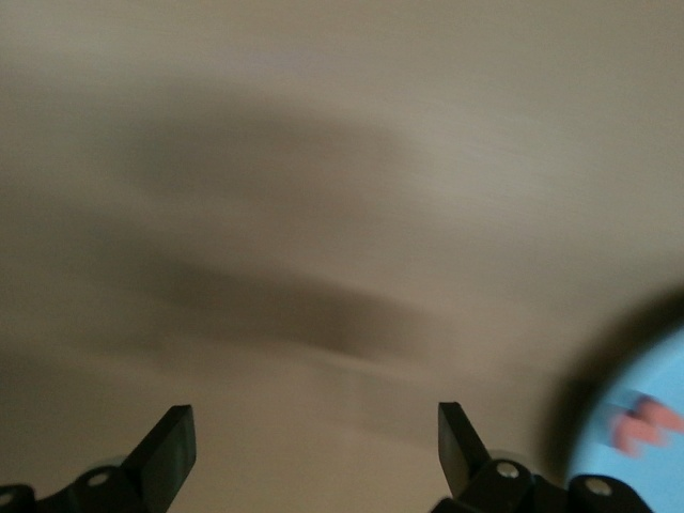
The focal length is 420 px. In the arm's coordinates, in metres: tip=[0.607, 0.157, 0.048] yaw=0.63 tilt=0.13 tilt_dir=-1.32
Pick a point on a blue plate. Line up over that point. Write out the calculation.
Blue plate: at (641, 460)
Going straight down, the gripper lands at: (327, 349)
Offset right in the image ~ 0.169 m
Offset up in the image ~ -0.062 m
Image right, in the arm's axes = (cos(yaw), sin(yaw)) = (cos(0.63), sin(0.63)) = (0.808, 0.589)
Image up, in the arm's axes = (-sin(yaw), cos(yaw)) = (-0.589, 0.808)
Move = offset right * image right + offset up * image up = 0.169 * (0.808, 0.589) + (-0.062) * (-0.589, 0.808) = (0.173, 0.049) m
New position = tip + move = (0.607, 0.157) + (0.173, 0.049) = (0.780, 0.206) m
Length of the move = sqrt(0.173**2 + 0.049**2) = 0.180 m
Already lined up (within 0.02 m)? 0.180 >= 0.02, so no
